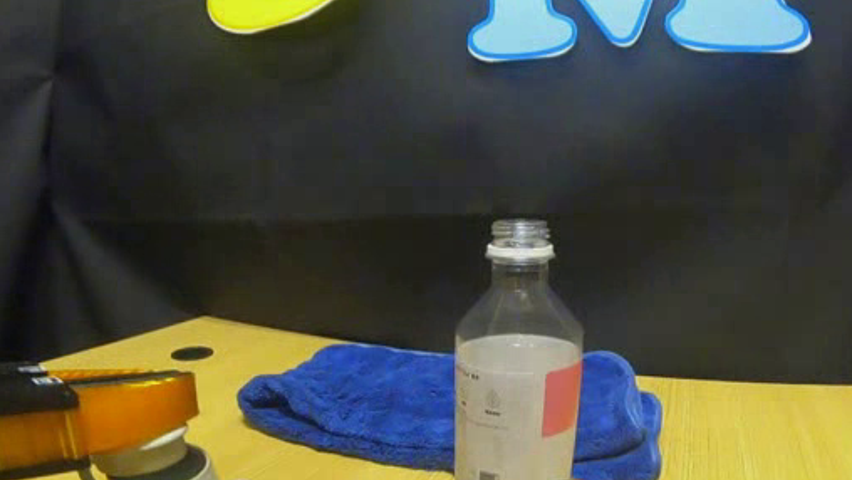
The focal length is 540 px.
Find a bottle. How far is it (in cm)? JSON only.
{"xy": [520, 334], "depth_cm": 22.6}
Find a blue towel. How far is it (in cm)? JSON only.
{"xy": [364, 401], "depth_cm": 43.2}
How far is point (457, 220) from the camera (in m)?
0.60
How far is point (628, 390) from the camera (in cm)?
38.2
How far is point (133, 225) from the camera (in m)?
0.76
